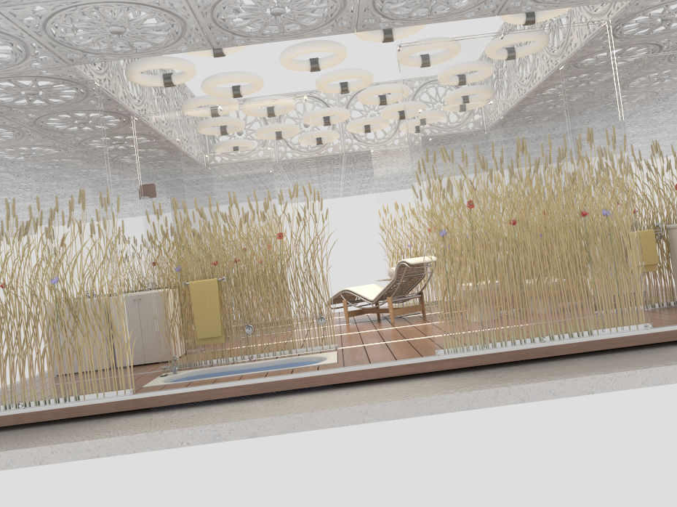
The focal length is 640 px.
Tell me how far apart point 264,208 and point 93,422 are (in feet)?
8.39

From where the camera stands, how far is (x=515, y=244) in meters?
5.31

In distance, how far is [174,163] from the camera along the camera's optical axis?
6550 mm

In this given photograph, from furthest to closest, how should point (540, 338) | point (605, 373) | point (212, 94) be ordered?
point (212, 94) → point (540, 338) → point (605, 373)

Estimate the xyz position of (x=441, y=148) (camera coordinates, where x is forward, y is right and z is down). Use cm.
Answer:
(532, 85, -87)

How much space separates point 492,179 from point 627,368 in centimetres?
179

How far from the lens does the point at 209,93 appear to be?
7.45m

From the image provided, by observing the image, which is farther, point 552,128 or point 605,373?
point 552,128

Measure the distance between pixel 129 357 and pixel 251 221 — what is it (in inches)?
74.3

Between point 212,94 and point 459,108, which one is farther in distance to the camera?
point 212,94

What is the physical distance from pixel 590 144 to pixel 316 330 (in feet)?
10.2

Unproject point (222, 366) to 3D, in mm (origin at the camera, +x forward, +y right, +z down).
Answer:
(6273, -1119, 1095)

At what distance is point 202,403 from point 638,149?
495 centimetres

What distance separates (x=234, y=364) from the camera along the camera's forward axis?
6370 mm

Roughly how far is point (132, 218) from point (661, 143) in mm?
5957

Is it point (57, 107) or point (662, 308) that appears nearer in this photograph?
point (57, 107)

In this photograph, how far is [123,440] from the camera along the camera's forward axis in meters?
4.59

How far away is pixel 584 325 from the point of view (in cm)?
530

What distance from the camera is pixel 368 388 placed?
5.19m

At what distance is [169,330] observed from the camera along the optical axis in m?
6.52

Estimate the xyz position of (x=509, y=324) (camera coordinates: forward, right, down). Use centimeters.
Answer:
(529, 140, 58)

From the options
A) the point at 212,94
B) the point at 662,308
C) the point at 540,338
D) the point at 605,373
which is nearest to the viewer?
the point at 605,373

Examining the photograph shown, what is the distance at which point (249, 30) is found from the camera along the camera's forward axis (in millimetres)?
5151
